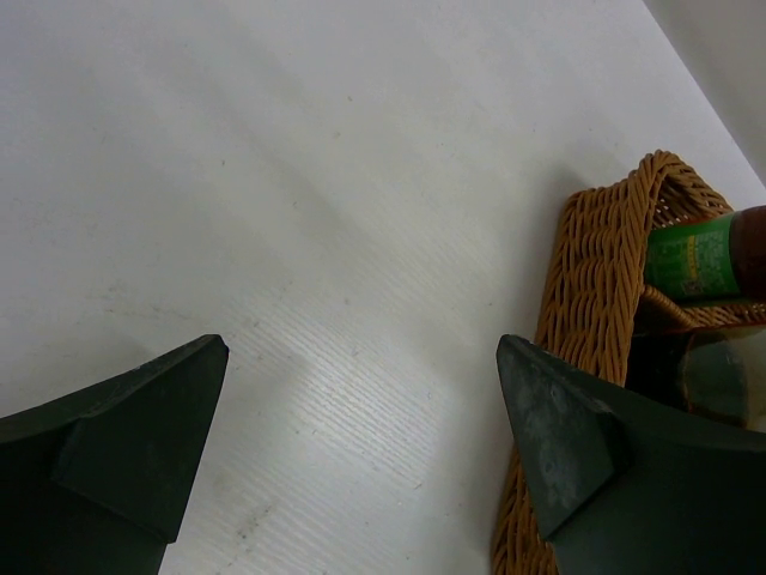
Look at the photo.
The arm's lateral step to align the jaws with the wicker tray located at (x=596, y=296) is 13.1 centimetres to the right.
